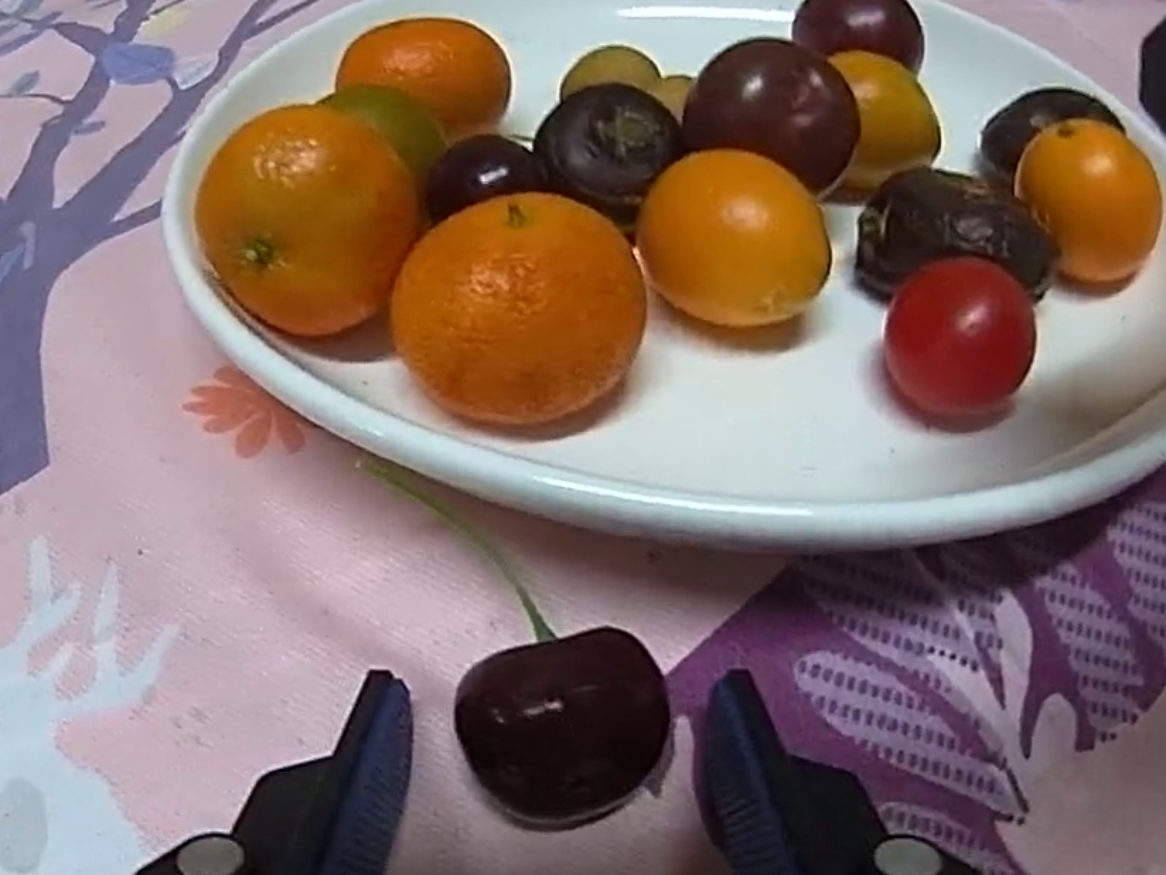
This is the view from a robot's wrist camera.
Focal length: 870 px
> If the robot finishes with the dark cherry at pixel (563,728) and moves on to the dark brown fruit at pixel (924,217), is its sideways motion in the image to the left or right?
Right.
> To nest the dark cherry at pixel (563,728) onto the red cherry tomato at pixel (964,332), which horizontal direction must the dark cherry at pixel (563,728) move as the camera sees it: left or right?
Right.
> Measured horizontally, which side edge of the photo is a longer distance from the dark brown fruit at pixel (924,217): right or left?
Left.
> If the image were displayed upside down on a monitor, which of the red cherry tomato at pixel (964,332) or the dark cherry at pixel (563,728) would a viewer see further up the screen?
The dark cherry.
